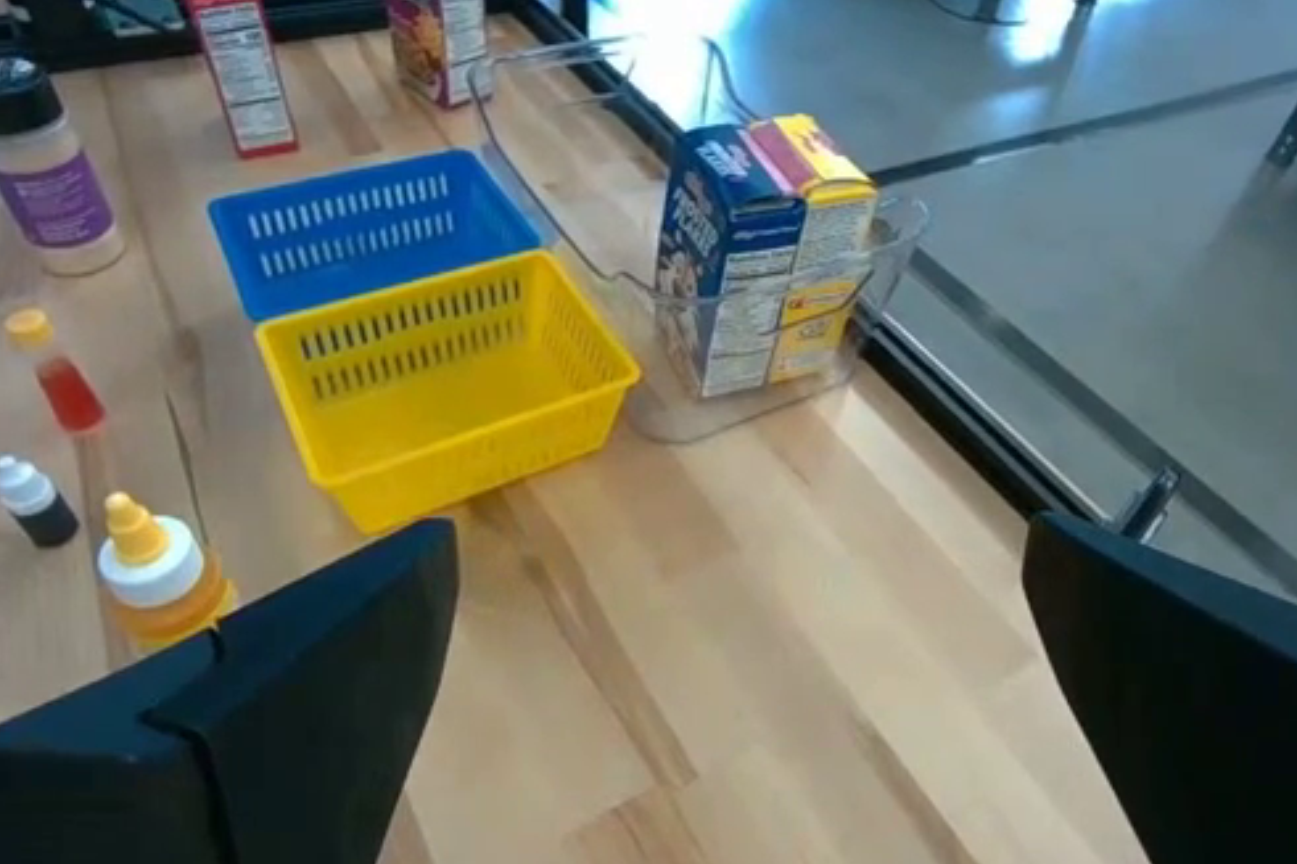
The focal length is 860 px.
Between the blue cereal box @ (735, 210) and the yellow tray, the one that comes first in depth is the blue cereal box.
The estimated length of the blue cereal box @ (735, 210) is 12.7 cm.
